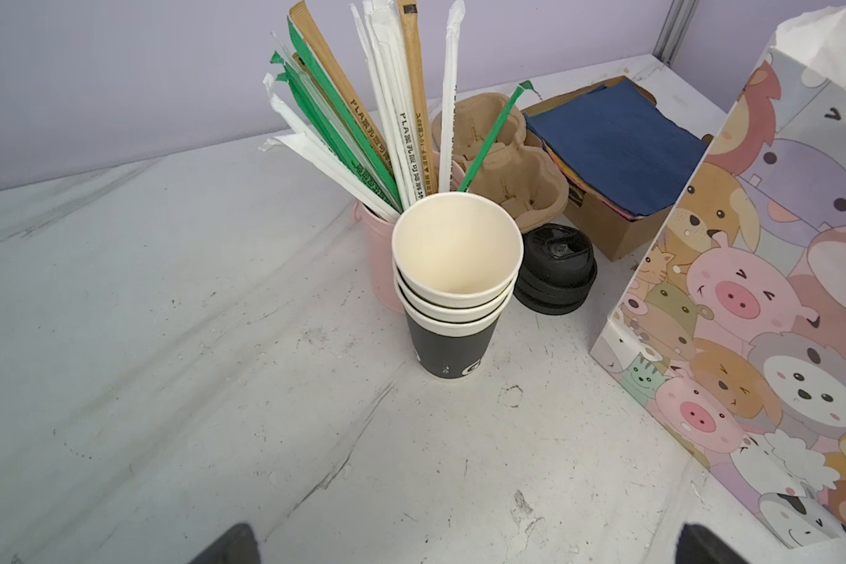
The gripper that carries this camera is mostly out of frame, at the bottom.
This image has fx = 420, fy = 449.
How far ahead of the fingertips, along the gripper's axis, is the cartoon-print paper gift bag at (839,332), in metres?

0.128 metres

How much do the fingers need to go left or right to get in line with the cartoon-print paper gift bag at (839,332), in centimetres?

Right by 19.2 centimetres

